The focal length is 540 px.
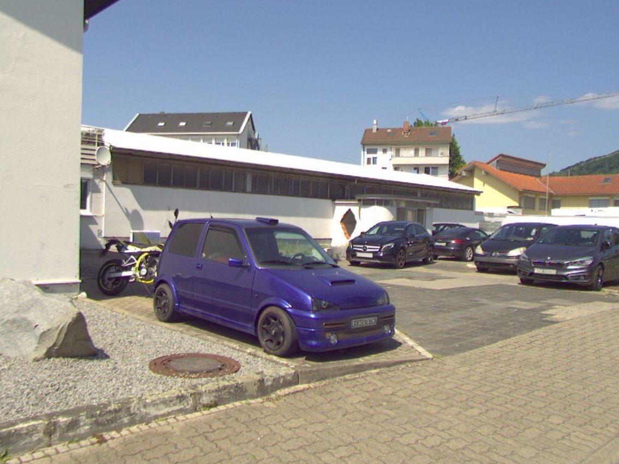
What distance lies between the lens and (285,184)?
2471 cm

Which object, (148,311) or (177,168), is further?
(177,168)

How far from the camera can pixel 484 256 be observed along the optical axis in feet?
58.1

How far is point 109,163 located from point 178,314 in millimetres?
12335

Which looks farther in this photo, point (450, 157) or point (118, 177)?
point (450, 157)

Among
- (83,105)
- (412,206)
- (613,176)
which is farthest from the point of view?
(613,176)

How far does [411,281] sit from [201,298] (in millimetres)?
8149

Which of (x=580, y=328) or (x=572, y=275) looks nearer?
(x=580, y=328)

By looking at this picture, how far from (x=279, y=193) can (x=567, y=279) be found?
13.3 m

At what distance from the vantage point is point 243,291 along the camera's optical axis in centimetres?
594

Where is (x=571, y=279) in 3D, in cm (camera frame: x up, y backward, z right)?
(-108, -1370, 614)

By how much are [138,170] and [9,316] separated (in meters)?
15.6

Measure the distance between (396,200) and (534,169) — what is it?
5080cm

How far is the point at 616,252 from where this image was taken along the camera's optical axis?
14316 millimetres

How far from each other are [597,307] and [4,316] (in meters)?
9.60

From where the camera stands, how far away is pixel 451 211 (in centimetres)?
3516

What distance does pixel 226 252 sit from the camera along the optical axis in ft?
22.5

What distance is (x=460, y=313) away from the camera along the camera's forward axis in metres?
9.13

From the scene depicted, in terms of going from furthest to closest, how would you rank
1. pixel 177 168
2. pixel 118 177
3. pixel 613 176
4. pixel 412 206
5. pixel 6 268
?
pixel 613 176 > pixel 412 206 > pixel 177 168 > pixel 118 177 > pixel 6 268

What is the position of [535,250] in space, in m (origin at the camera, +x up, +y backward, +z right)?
(-0.44, -14.59, 5.66)

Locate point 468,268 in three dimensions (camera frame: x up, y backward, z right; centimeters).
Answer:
(-119, -1892, 522)

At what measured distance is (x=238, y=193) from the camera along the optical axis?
22636 millimetres

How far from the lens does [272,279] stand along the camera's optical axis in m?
5.70
